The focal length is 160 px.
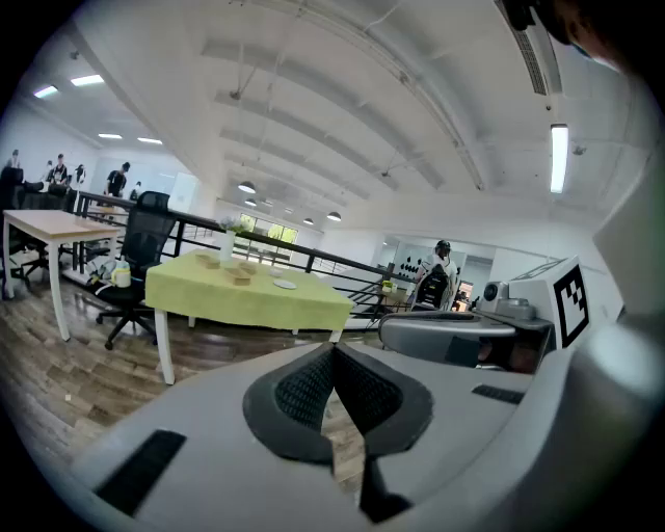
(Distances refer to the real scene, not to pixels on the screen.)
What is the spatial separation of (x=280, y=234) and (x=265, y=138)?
12.969 feet

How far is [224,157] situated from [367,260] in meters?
6.35

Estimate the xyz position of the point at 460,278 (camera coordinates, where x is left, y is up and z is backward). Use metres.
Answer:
(-4.217, -0.468, -4.350)

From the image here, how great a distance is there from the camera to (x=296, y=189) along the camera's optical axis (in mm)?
5800

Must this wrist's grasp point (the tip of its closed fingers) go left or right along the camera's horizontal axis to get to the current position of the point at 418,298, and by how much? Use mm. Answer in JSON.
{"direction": "right", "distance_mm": 847}

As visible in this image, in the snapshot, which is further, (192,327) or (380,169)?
(380,169)

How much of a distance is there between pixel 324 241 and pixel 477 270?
609.1 cm

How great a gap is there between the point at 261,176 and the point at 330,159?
110.51 inches

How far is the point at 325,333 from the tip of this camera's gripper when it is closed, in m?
2.09

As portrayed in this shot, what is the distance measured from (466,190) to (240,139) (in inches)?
247.72

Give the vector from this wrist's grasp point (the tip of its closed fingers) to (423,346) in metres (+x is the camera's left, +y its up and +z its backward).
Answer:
(-0.058, -0.007, 0.011)

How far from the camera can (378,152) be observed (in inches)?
127.41

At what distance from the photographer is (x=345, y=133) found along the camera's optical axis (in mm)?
2926

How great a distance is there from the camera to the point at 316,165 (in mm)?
4442

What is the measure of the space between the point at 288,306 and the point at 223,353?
0.87 m

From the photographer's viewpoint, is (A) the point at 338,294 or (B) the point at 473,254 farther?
(B) the point at 473,254

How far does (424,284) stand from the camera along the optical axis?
1441 mm

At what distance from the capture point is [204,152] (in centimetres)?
293.0

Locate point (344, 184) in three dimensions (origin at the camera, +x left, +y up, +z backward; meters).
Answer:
(-0.390, 2.818, -5.123)

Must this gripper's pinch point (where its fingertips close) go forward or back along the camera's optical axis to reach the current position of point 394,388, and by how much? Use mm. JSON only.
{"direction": "back", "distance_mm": 56}

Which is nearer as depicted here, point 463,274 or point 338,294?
point 338,294

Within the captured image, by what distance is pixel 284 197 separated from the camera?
6.38 meters

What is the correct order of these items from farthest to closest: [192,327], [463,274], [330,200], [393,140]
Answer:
[330,200] > [463,274] > [393,140] > [192,327]

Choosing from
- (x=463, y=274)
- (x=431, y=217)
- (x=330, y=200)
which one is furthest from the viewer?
(x=330, y=200)

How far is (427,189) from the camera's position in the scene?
12.675 feet

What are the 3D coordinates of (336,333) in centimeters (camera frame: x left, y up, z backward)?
(-2.3, -55.5, -121.4)

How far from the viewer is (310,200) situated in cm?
642.8
